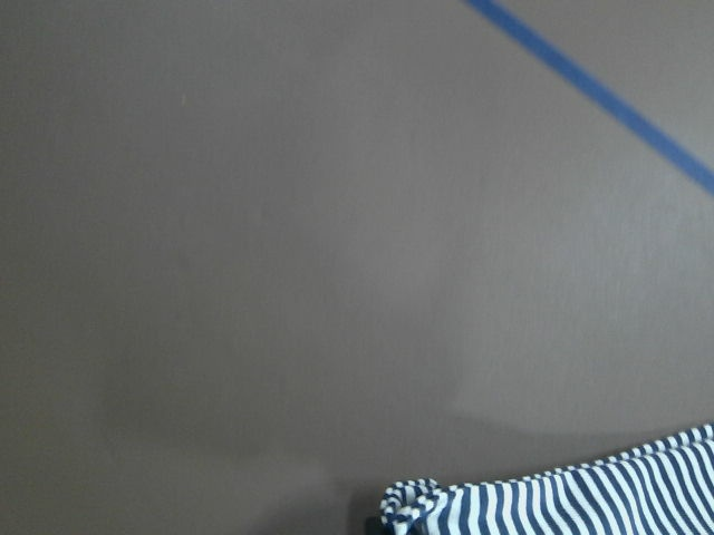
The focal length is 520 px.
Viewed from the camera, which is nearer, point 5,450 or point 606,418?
point 5,450

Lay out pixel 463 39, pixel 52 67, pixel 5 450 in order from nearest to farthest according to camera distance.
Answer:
pixel 5 450, pixel 52 67, pixel 463 39

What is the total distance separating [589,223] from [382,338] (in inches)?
3.77

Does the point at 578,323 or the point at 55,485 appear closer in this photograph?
the point at 55,485

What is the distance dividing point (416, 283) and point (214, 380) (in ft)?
0.26

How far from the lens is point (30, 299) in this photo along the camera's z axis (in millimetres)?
174

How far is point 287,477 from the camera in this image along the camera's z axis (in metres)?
0.18

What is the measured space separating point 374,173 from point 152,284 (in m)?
0.09

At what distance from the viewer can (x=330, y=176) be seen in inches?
7.62

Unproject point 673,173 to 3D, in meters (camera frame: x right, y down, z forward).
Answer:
(0.131, -0.040, 0.215)

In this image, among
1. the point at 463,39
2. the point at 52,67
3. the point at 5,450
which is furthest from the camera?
the point at 463,39

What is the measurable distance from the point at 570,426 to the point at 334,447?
0.09m

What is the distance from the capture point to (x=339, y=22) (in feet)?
0.67

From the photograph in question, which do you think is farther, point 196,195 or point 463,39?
point 463,39

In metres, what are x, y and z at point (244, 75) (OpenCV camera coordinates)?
(-0.042, -0.073, 0.195)

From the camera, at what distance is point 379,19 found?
205mm

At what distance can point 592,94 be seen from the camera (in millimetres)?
214

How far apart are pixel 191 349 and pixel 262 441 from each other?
0.04 metres

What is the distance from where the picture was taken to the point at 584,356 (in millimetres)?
198

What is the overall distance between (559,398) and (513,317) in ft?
0.11

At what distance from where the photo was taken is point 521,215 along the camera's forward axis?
20.2cm

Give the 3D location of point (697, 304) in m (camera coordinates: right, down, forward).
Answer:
(0.137, 0.014, 0.208)

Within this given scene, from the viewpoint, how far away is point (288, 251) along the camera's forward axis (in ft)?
0.61
